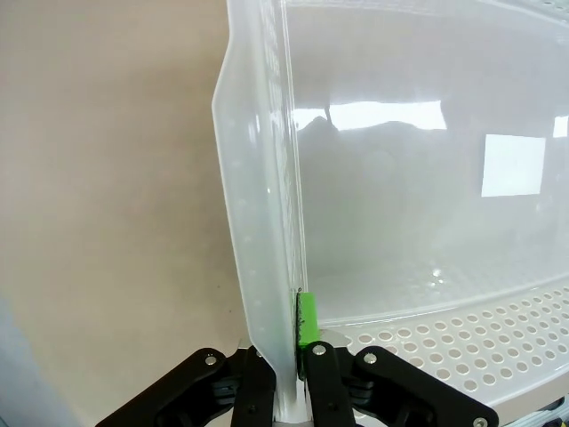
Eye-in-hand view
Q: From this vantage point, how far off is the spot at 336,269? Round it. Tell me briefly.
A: Looking through the camera, the spot at 336,269 is about 0.18 m away.
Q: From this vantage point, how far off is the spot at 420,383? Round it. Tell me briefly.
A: Looking through the camera, the spot at 420,383 is about 0.08 m away.
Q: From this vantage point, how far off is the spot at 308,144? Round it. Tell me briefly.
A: Looking through the camera, the spot at 308,144 is about 0.15 m away.
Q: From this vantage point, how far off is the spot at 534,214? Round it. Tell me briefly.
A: Looking through the camera, the spot at 534,214 is about 0.16 m away.
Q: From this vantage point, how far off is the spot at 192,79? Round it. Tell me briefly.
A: Looking through the camera, the spot at 192,79 is about 0.14 m away.
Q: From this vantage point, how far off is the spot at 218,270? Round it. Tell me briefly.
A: Looking through the camera, the spot at 218,270 is about 0.18 m away.
